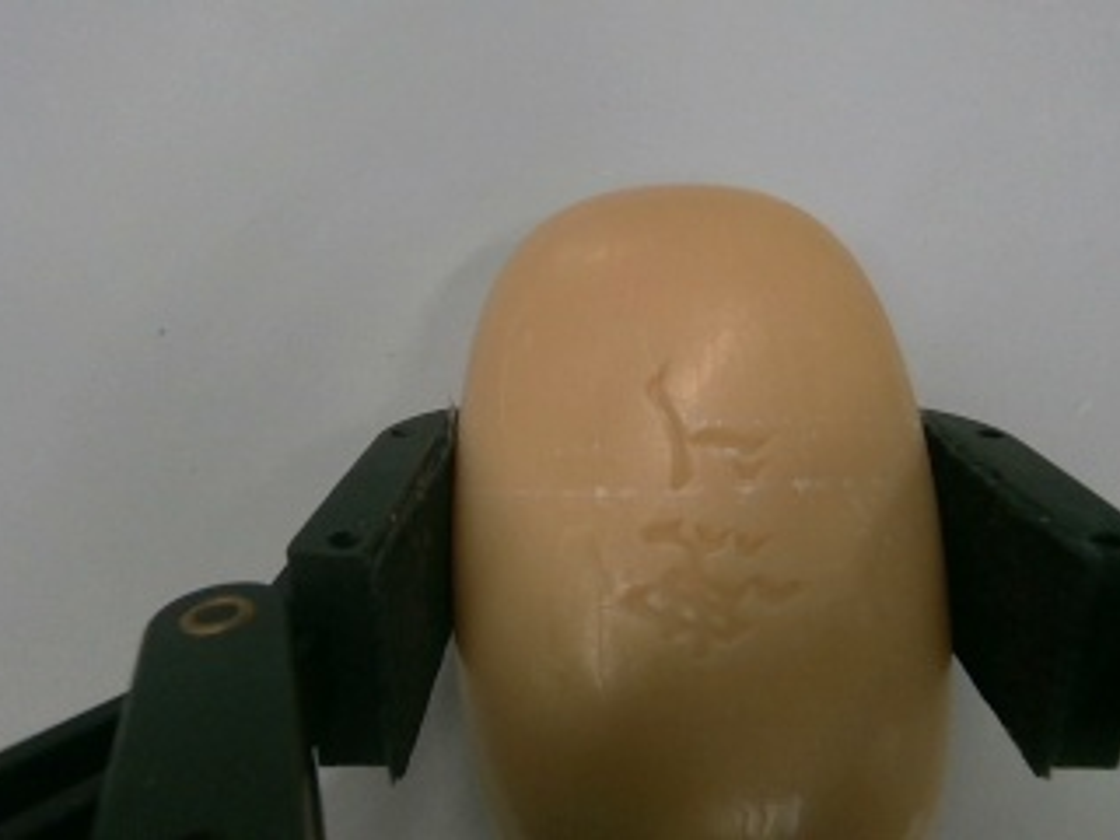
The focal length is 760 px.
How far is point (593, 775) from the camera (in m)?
0.069
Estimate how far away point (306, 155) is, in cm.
12.6
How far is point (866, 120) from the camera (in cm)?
12.8
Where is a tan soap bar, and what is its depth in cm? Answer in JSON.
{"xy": [705, 638], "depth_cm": 7.0}
